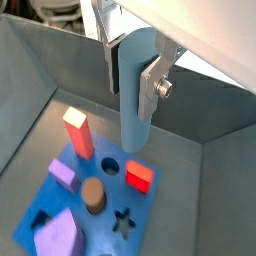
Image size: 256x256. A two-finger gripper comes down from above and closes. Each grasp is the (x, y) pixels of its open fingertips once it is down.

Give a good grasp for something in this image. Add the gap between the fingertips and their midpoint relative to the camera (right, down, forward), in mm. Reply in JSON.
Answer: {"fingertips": [[120, 182], [155, 174]], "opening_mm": 78, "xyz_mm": [28, 81, 332]}

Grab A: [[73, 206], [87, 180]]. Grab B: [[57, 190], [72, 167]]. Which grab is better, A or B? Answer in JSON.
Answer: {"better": "B", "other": "slips"}

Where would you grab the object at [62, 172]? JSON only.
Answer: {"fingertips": [[59, 191], [72, 167]]}

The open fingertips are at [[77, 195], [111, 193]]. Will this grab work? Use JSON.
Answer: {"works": true}

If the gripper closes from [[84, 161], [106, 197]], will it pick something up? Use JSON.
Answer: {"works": false, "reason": "blocked"}

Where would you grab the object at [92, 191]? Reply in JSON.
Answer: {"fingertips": [[82, 179], [108, 216]]}

